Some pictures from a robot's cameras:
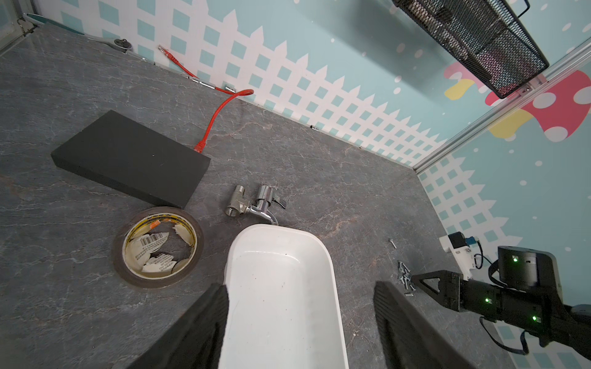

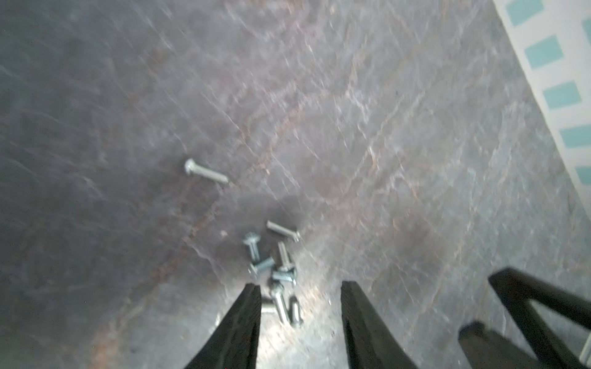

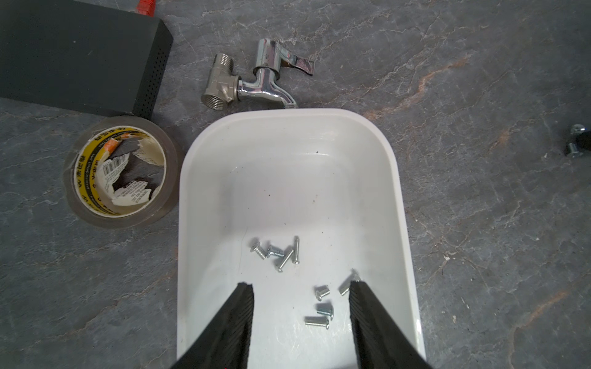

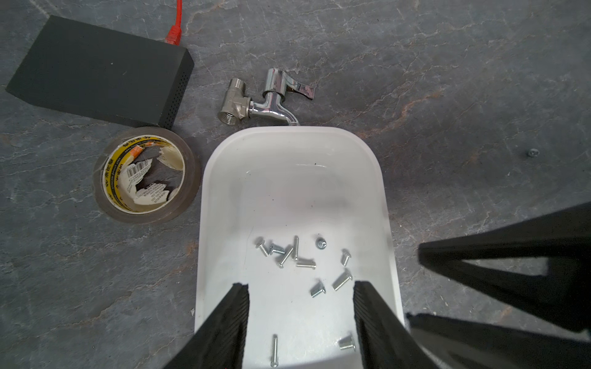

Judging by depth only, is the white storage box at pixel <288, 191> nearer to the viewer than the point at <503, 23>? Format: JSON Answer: {"value": true}
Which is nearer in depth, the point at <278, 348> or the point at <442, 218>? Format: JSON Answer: {"value": "point at <278, 348>"}
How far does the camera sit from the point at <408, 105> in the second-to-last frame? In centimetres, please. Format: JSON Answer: {"value_cm": 24.3}
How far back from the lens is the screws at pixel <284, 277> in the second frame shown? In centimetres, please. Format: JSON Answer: {"value_cm": 13.3}
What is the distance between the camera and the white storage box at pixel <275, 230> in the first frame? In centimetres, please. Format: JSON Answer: {"value_cm": 30.8}
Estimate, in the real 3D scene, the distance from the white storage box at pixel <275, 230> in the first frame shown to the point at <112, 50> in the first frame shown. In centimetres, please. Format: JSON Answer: {"value_cm": 46.6}
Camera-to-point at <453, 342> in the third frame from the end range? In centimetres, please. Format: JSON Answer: {"value_cm": 17.7}
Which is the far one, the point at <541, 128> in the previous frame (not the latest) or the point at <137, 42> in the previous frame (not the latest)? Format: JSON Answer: {"value": "point at <541, 128> in the previous frame (not the latest)"}
